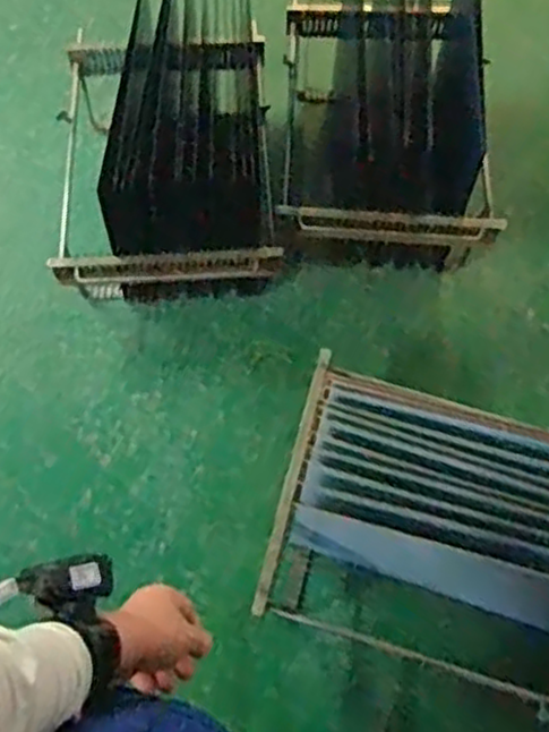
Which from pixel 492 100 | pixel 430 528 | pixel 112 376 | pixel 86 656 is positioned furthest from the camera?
pixel 492 100

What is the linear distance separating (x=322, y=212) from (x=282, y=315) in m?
0.243

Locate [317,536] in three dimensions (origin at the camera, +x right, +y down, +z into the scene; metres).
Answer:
(0.072, 0.275, 1.455)

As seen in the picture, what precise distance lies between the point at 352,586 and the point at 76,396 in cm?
60.6

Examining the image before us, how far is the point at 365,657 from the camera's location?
141.1 cm

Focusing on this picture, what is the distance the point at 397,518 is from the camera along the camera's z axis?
4.209ft

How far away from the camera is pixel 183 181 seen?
1416 millimetres

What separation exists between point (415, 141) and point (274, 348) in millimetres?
490

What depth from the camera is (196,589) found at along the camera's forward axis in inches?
58.68

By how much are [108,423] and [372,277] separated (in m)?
0.596

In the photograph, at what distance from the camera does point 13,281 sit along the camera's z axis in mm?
1635

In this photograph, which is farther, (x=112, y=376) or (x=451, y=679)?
(x=112, y=376)

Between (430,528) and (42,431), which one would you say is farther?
(42,431)

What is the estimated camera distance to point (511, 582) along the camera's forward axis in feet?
4.457

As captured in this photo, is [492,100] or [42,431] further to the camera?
[492,100]

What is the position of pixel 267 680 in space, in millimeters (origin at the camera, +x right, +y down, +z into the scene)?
(-12, 487, 1427)

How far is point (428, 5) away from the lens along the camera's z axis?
4.819 feet

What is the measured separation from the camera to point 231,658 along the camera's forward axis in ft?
4.750

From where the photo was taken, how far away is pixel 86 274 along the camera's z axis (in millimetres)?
1461

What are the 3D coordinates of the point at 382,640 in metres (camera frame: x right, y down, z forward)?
(0.171, 0.423, 1.412)

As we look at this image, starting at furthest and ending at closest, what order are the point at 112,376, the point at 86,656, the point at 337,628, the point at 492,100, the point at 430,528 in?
the point at 492,100 → the point at 112,376 → the point at 337,628 → the point at 430,528 → the point at 86,656

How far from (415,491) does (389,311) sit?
487 mm

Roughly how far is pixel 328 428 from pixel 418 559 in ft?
1.019
